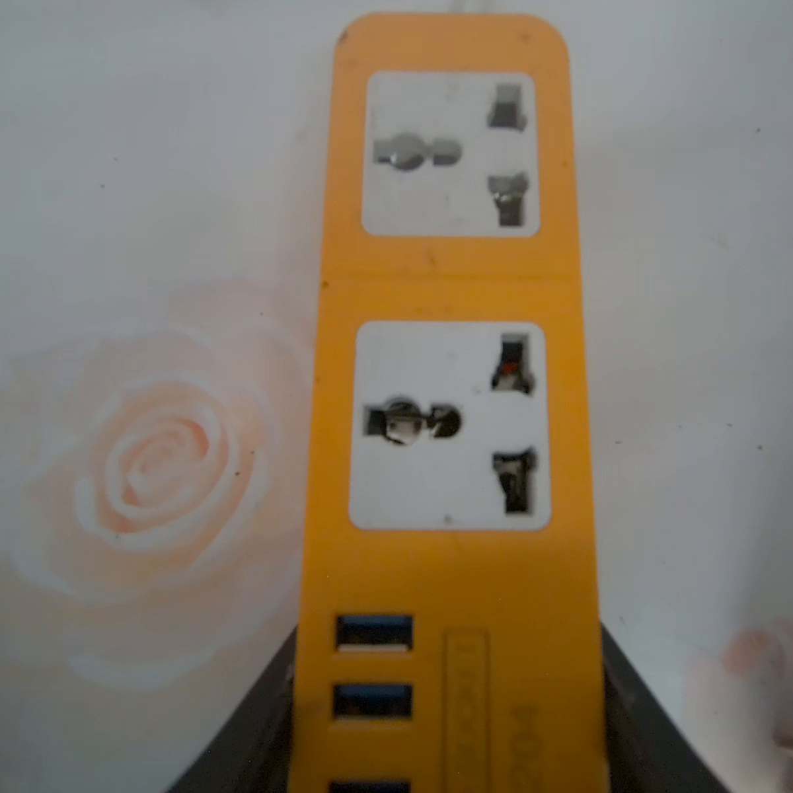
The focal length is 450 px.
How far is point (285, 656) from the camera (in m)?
0.08
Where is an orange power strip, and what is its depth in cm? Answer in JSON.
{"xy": [449, 684], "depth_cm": 6.7}
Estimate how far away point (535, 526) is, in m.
0.07
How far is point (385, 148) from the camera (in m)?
0.09
